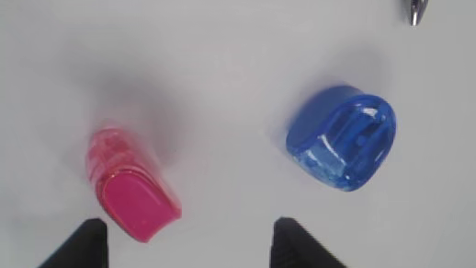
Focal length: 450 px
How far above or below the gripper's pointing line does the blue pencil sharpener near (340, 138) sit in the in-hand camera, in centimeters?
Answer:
0.7 up
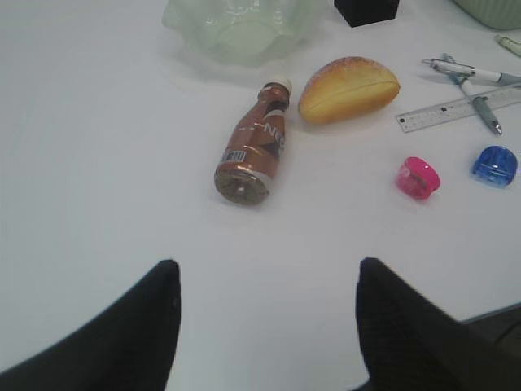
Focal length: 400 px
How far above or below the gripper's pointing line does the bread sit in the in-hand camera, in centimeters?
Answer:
1.2 up
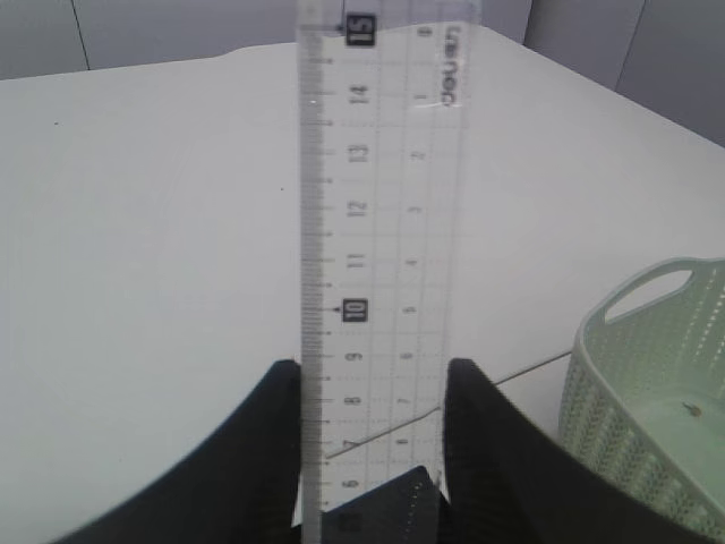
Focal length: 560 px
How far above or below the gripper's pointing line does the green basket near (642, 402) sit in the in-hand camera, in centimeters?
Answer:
12.9 down
